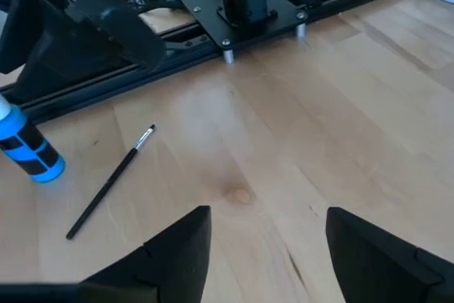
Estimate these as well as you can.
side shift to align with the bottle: left: 20.6 centimeters
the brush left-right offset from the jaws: left: 13.7 centimeters
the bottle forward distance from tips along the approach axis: 16.4 centimeters
